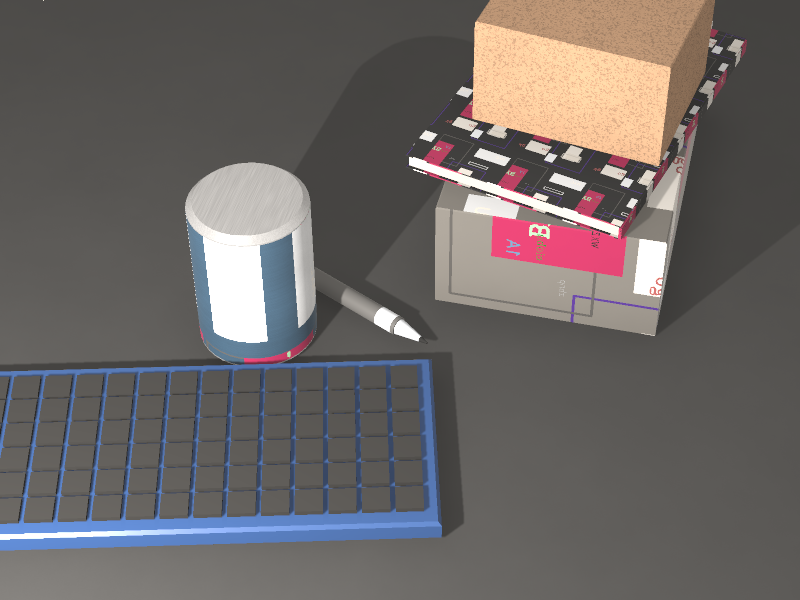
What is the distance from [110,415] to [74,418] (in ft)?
0.070

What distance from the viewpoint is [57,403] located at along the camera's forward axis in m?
1.052

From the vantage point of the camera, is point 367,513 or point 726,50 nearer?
point 367,513

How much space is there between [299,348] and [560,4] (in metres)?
0.267

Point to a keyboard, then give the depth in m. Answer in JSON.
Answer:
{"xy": [218, 455], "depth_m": 1.021}

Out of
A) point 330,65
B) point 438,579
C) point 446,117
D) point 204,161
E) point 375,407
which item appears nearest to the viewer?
point 438,579

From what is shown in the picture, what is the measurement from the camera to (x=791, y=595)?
968mm

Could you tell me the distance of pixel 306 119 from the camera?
1.272 metres

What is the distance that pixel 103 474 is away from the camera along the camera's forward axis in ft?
3.320

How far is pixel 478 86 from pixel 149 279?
0.818 feet

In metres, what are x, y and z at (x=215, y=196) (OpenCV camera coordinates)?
(-0.109, -0.061, 1.044)

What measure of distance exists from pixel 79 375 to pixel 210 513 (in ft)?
0.455

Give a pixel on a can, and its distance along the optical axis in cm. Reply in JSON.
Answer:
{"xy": [252, 263], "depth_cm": 102.9}

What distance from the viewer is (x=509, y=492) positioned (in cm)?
102.2

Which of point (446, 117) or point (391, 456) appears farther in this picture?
point (446, 117)

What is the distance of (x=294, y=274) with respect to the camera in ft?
3.447

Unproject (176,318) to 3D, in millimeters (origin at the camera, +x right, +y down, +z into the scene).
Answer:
(-143, 12, 1127)

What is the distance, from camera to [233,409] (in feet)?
3.435

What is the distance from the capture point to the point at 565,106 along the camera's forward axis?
1088 mm
